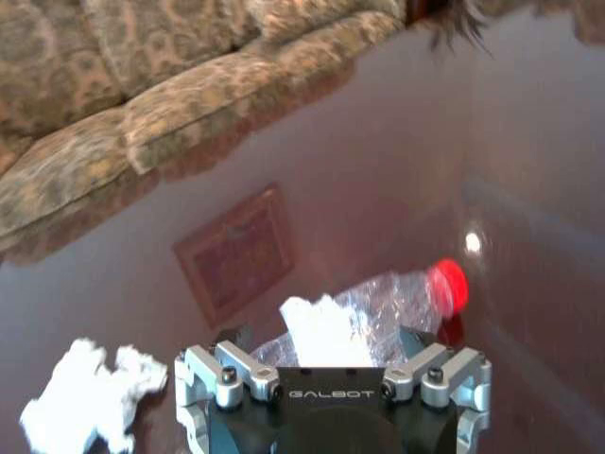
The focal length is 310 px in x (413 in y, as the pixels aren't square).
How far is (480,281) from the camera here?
0.307m

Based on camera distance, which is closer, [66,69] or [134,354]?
[134,354]

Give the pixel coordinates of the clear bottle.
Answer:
[397,301]

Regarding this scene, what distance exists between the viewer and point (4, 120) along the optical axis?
4.002ft

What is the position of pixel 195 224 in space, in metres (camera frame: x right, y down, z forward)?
(-0.178, -0.008, 0.495)

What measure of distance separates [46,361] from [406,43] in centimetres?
90.2

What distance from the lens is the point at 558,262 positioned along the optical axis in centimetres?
30.1

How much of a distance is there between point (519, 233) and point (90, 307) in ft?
1.785

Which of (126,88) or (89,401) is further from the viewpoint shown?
(126,88)

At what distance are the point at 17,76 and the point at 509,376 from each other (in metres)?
1.723

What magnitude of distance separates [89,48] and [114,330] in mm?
1341

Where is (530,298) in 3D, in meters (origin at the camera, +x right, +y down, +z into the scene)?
(0.208, 0.047, 0.282)

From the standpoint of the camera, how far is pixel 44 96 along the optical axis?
1263mm

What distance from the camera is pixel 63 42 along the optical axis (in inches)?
49.89

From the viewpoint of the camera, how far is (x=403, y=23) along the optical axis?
1280mm

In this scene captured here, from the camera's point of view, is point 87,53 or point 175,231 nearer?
point 175,231

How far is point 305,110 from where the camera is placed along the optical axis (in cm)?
69.2

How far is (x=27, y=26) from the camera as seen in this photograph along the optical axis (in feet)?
3.982
